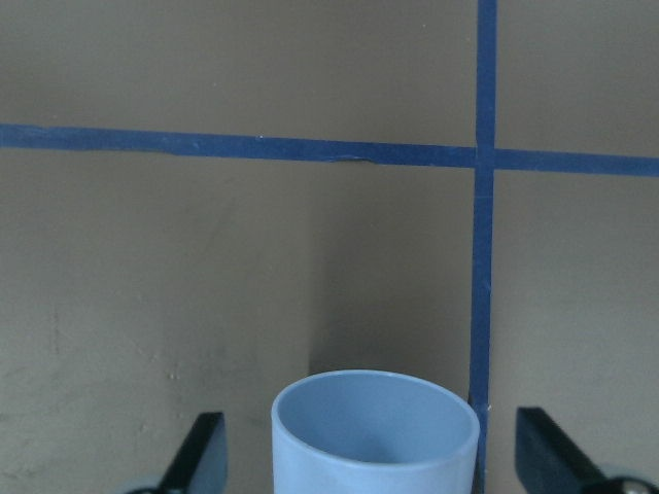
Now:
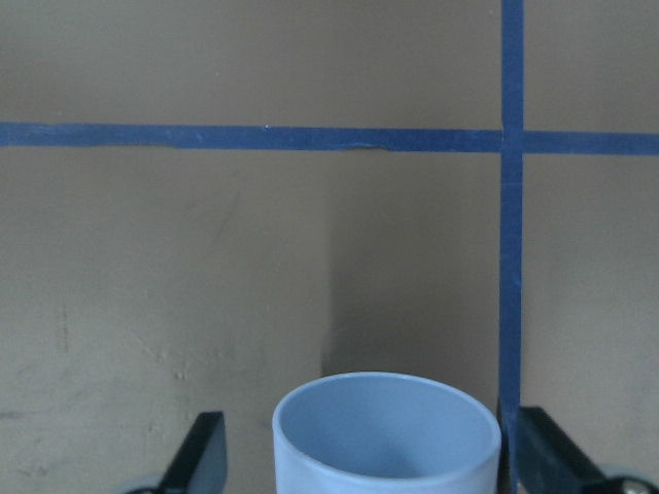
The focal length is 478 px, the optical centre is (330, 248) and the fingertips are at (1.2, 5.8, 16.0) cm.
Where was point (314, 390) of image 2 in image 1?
[307, 386]
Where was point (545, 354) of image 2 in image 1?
[510, 352]
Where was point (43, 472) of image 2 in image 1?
[30, 475]
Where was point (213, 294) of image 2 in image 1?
[206, 297]
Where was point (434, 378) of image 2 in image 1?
[416, 375]
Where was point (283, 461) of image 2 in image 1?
[285, 452]
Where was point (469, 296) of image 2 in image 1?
[444, 300]
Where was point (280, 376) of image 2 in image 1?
[270, 375]
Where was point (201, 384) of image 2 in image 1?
[193, 384]
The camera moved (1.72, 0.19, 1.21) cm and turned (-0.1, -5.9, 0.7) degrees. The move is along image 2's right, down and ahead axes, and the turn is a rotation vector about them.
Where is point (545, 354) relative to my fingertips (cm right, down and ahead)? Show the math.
Match in image 1: (510, 352)
Lens distortion: small
Corrected for the turn = (510, 352) rotated by (0.1, 5.9, -0.7) degrees = (570, 353)
Disparity in x = 570 − 545 = 25 px
Pixels from centre = 570 − 330 = 240 px
Depth = (focal length × move right − pixels from centre × move ahead) / disparity = (478 × 1.72 − 240 × 1.21) / 25 = (822.16 − 290.4) / 25 = 531.76 / 25 = 21.3 cm
Right of the camera = (x − centre x) × depth / focal length = (545 − 330) × 21.3 / 478 = 9.6 cm
Down from the camera = (y − centre y) × depth / focal length = (354 − 248) × 21.3 / 478 = 4.7 cm
From the fingertips = (right, down, depth) − fingertips = (9.6, 4.7, 21.3) − (1.2, 5.8, 16.0) = (8.4, -1.1, 5.3) cm
Between the fingers? no
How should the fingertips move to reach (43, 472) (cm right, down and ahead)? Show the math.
Match in image 1: (30, 475)
Lens distortion: small
Corrected for the turn = (30, 475) rotated by (0.1, 5.9, -0.7) degrees = (97, 465)
Disparity in x = 97 − 43 = 54 px
Pixels from centre = 97 − 330 = -233 px
Depth = (focal length × move right − pixels from centre × move ahead) / disparity = (478 × 1.72 − (-233) × 1.21) / 54 = (822.16 − (-281.93)) / 54 = 1104.09 / 54 = 20.4 cm
Right of the camera = (x − centre x) × depth / focal length = (43 − 330) × 20.4 / 478 = -12.2 cm
Down from the camera = (y − centre y) × depth / focal length = (472 − 248) × 20.4 / 478 = 9.6 cm
From the fingertips = (right, down, depth) − fingertips = (-12.2, 9.6, 20.4) − (1.2, 5.8, 16.0) = (-13.4, 3.8, 4.4) cm
Between the fingers? no
